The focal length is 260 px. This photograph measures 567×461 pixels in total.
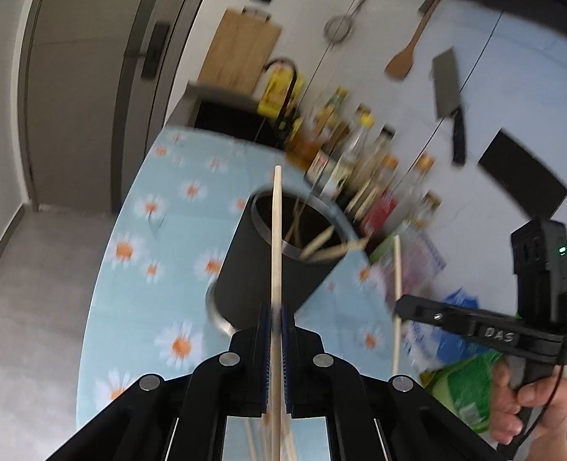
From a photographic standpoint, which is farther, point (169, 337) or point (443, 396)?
point (443, 396)

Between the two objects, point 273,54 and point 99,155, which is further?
point 99,155

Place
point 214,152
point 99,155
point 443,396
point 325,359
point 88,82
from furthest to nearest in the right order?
1. point 99,155
2. point 88,82
3. point 214,152
4. point 443,396
5. point 325,359

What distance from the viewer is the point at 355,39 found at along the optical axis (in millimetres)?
758

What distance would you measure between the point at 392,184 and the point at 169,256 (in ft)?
1.457

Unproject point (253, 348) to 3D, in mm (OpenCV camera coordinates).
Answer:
(-10, 42, 83)

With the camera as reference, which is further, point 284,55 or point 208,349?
point 284,55

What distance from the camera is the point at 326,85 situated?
92.3cm

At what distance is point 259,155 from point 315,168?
162mm

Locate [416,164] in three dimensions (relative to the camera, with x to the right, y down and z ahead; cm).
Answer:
(26.2, -13.3, 44.7)

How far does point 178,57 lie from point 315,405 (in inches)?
48.50

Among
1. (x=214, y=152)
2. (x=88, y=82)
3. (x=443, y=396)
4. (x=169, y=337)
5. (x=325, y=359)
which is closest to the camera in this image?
(x=325, y=359)

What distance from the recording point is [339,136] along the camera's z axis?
578 mm

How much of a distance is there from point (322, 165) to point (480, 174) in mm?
386

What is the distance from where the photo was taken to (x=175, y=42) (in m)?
0.810

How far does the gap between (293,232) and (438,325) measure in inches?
7.00

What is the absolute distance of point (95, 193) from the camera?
1212 millimetres

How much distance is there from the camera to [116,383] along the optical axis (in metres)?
0.189

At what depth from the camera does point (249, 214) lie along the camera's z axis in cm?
22.3

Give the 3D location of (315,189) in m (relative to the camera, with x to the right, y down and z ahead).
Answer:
(0.077, -0.099, 0.618)

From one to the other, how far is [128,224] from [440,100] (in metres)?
0.652

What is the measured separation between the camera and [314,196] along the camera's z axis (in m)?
0.619

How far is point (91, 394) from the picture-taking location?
0.538 ft
